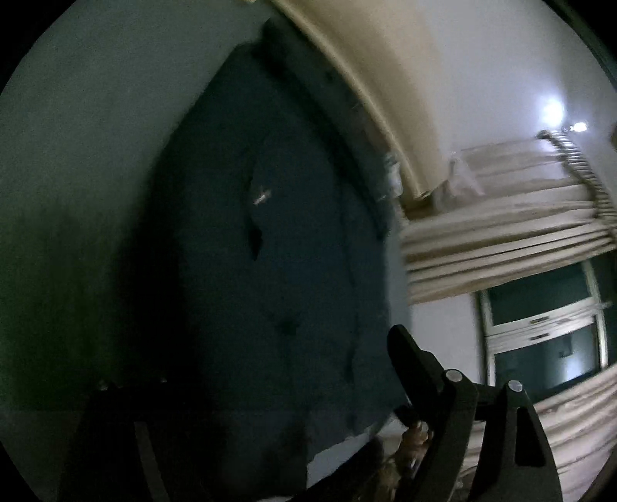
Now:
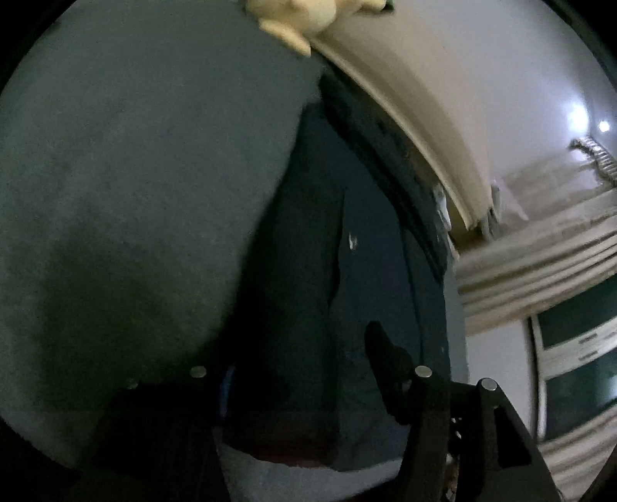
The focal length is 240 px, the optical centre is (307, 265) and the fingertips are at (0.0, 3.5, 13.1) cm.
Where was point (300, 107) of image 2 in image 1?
[233, 45]
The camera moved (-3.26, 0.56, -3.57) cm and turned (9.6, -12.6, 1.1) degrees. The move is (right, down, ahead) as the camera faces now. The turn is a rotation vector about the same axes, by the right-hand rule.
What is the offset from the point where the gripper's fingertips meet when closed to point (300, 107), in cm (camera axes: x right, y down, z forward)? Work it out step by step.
Match in image 1: (233, 45)
Lens distortion: too large to triangulate
Estimated depth ~ 23.9 cm
Right of the camera ~ -0.9 cm
Down from the camera ~ -18.6 cm
From the fingertips = (right, down, depth) - fingertips = (-0.9, -18.6, 23.9) - (0.0, 3.5, 13.1) = (-0.9, -22.1, 10.8) cm
Between the fingers? no
